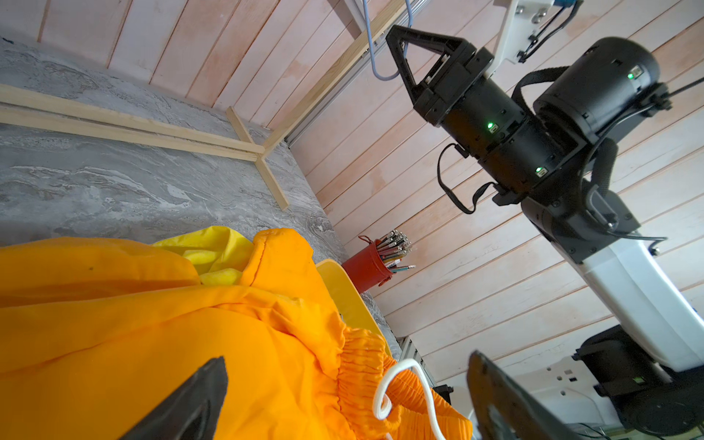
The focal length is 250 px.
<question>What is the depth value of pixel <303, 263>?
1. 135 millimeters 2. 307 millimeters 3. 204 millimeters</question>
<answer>2.</answer>
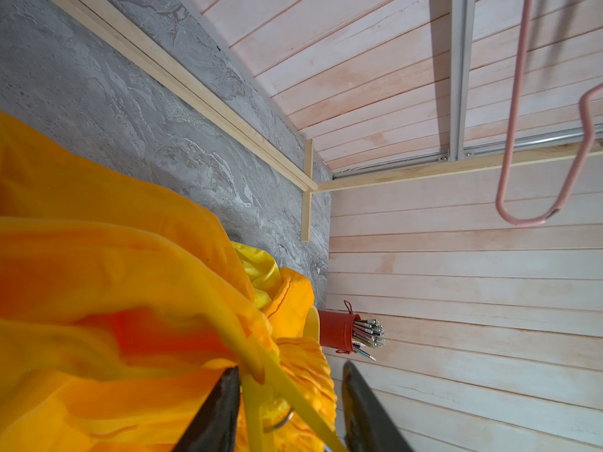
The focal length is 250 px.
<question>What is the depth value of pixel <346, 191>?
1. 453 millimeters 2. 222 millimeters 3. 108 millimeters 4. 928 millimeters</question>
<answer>4.</answer>
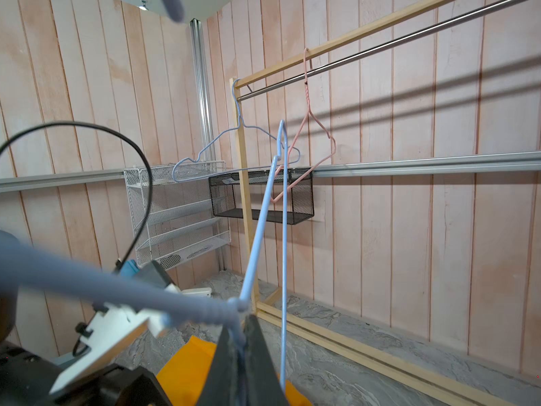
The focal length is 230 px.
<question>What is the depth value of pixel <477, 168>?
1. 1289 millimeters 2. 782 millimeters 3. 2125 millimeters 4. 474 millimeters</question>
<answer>4.</answer>
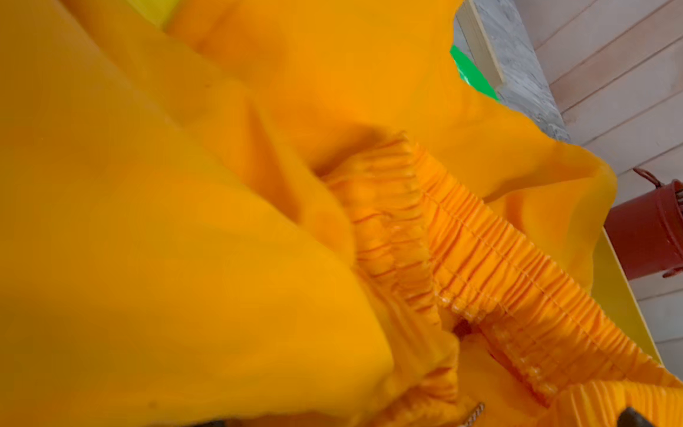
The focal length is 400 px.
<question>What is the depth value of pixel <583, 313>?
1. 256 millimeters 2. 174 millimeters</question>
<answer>2.</answer>
